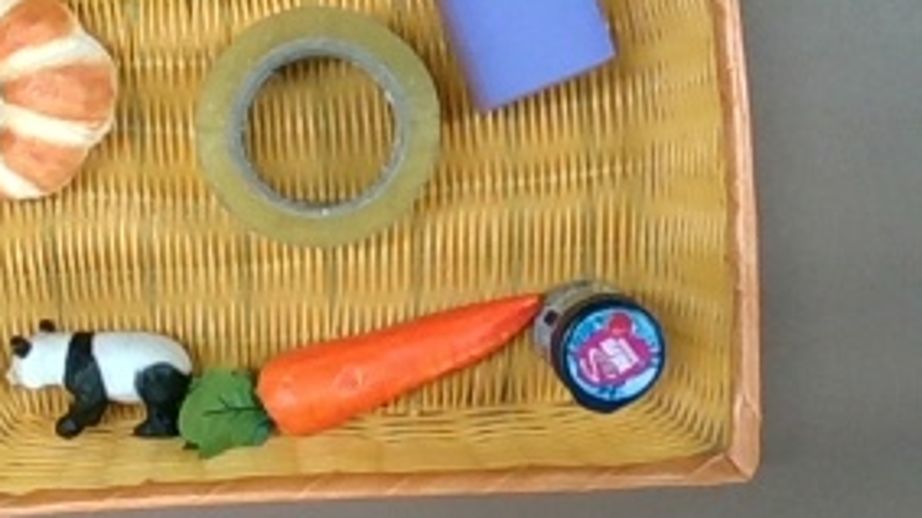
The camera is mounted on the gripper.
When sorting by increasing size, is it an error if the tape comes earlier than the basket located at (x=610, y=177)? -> No
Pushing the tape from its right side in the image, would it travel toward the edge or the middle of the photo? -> The edge
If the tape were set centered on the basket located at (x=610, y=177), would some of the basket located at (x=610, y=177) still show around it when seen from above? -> Yes
